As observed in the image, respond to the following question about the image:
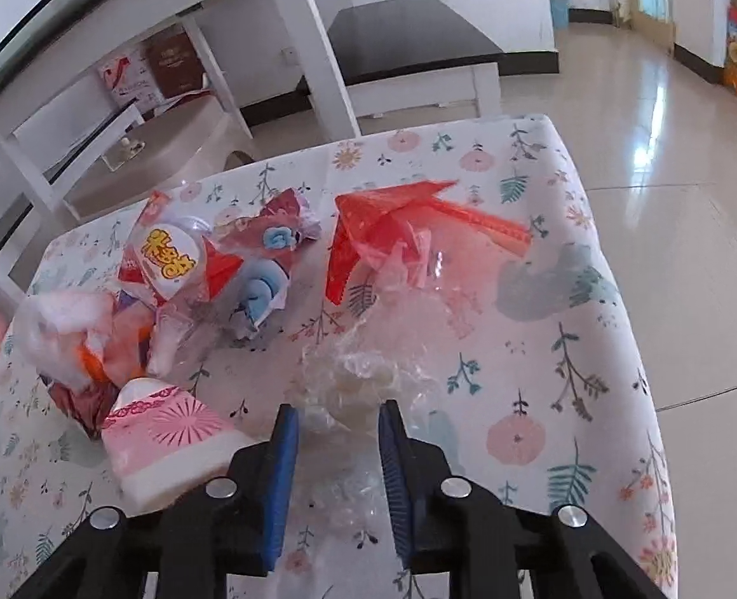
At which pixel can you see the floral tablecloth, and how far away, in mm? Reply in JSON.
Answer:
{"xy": [557, 339], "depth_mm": 155}

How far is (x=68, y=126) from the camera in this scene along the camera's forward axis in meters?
1.125

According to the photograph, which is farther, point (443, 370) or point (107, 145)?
point (107, 145)

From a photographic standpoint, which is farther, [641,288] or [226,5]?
[226,5]

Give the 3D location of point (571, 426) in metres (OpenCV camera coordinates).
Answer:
(0.079, 0.047, 0.130)

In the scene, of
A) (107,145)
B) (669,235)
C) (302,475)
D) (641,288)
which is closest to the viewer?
(302,475)

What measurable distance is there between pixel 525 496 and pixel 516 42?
5.850ft

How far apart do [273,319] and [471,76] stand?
19.53 inches

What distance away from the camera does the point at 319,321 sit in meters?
0.195

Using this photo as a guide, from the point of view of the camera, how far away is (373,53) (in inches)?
22.34

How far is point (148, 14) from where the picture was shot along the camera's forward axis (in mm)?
345

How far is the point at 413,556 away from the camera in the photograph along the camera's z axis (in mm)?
64

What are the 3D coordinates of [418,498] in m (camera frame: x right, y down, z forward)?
(0.011, 0.043, 0.076)

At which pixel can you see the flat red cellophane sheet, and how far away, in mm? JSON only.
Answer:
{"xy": [399, 231], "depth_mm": 174}

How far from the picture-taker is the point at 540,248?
0.608 feet

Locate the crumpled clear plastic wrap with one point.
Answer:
[368, 365]

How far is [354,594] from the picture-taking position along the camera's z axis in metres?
0.110

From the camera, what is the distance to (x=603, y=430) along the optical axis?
12.2cm

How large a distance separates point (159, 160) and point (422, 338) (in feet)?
1.647

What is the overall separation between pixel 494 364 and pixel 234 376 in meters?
0.124
